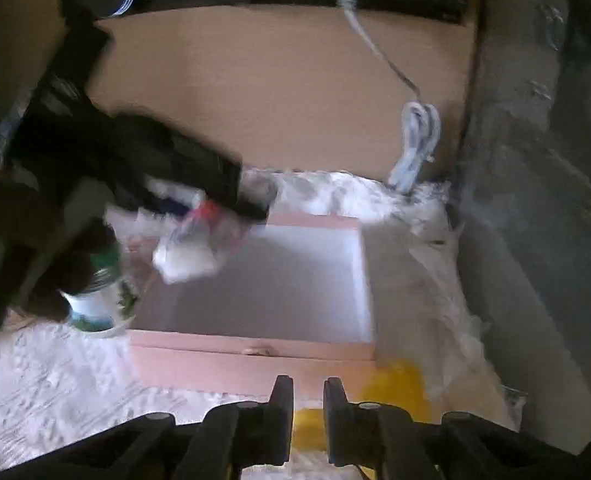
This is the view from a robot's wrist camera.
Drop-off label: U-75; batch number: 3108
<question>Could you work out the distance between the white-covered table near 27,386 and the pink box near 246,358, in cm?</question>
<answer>Measured point to point, the white-covered table near 27,386 and the pink box near 246,358 are 22.1 centimeters apart.</answer>
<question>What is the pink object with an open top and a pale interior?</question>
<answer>A box</answer>
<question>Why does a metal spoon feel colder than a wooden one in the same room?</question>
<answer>Metal conducts heat away from your hand faster than wood does.</answer>
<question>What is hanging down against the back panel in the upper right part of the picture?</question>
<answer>A bundled white cable</answer>
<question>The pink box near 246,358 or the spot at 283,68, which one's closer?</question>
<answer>Looking at the spot at 283,68 and the pink box near 246,358, the camera sits closer to the pink box near 246,358.</answer>
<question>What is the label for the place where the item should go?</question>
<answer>U-75</answer>
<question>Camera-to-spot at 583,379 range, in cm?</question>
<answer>Measured from the camera, the spot at 583,379 is 19.5 centimeters away.</answer>
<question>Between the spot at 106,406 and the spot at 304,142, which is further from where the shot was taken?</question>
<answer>In this photo, of the spot at 304,142 and the spot at 106,406, the more distant one is the spot at 304,142.</answer>
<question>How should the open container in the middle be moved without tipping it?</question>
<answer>Keep it level and lift slowly</answer>
